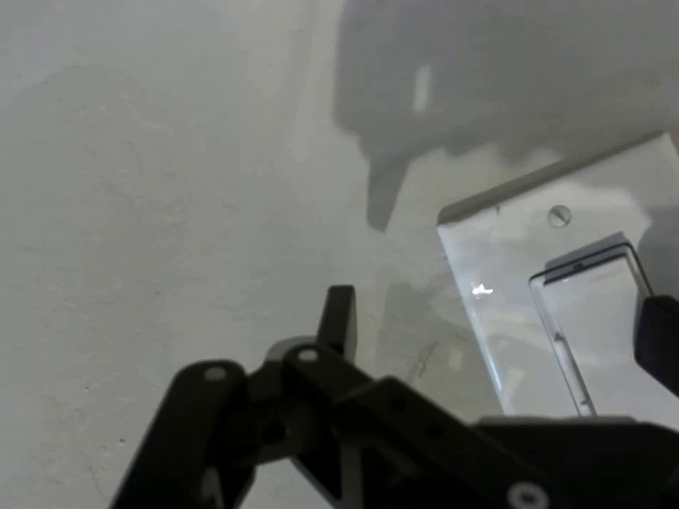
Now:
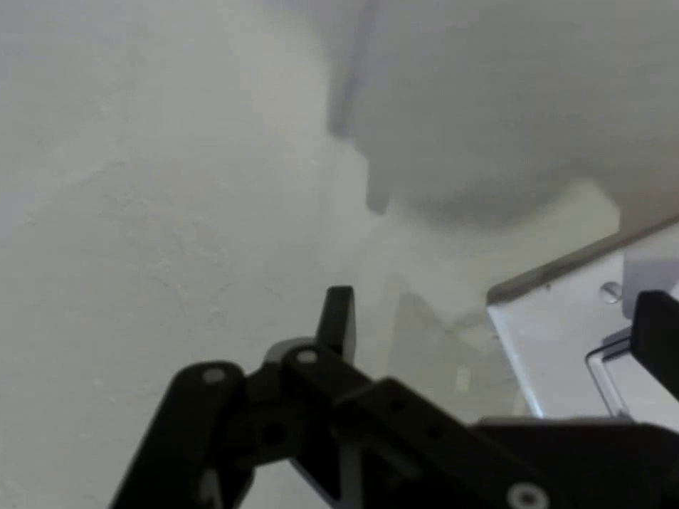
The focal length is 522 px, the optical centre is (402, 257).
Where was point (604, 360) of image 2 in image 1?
[545, 284]
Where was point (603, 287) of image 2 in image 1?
[551, 211]
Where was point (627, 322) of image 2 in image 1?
[573, 247]
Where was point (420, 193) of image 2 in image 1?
[379, 108]
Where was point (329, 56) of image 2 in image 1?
out of view
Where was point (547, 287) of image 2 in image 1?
[497, 209]
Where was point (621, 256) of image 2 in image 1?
[573, 180]
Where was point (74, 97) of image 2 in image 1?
out of view
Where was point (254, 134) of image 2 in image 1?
[213, 39]
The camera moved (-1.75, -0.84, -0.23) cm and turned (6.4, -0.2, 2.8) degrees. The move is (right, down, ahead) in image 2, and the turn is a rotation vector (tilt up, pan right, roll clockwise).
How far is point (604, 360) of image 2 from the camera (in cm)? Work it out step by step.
In image 1: (545, 284)
Lens distortion: small
With the camera's turn undone = (545, 284) rotated by (-6.4, 0.2, -2.8) degrees = (551, 336)
Parallax in x = 551 - 604 = -53 px
Pixels from centre = 551 - 402 = 149 px
Depth = (focal length * move right - pixels from centre * move ahead) / parallax = (522 * (-1.75) - 149 * (-0.23)) / (-53) = (-913.5 - (-34.27)) / (-53) = -879.23 / (-53) = 16.6 cm
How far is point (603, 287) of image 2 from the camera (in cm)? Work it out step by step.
In image 1: (551, 211)
Lens distortion: small
With the camera's turn undone = (551, 211) rotated by (-6.4, 0.2, -2.8) degrees = (551, 262)
Parallax in x = 551 - 603 = -52 px
Pixels from centre = 551 - 402 = 149 px
Depth = (focal length * move right - pixels from centre * move ahead) / parallax = (522 * (-1.75) - 149 * (-0.23)) / (-52) = (-913.5 - (-34.27)) / (-52) = -879.23 / (-52) = 16.9 cm
